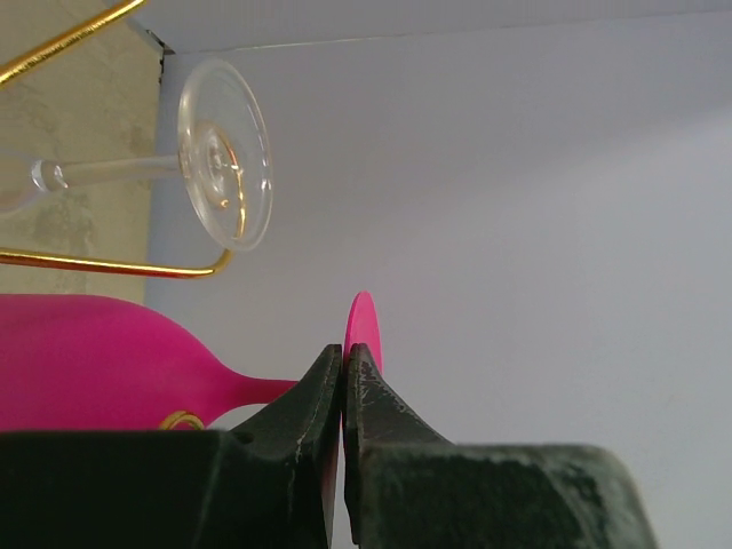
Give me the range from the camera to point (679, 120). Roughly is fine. 60 cm
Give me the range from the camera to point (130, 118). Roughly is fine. 60 cm
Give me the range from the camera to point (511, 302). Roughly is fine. 63 cm
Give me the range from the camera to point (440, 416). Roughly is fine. 63 cm
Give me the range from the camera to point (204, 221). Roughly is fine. 15 cm
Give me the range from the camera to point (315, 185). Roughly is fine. 67 cm
